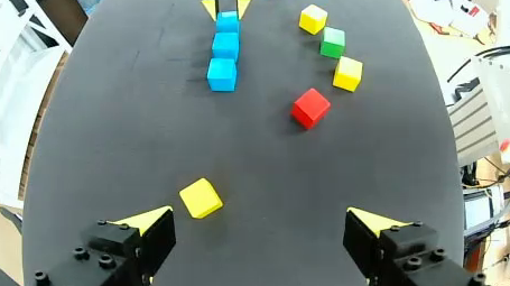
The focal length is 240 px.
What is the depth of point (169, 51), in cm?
33.0
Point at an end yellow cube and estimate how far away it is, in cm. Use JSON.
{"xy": [313, 18], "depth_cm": 31.4}
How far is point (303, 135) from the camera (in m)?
0.276
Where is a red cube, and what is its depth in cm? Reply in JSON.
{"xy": [311, 105], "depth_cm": 25.9}
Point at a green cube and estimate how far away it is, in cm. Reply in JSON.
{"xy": [333, 38], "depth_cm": 29.8}
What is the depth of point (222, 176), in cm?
25.8
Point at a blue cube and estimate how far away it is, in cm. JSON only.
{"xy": [221, 70], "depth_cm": 28.1}
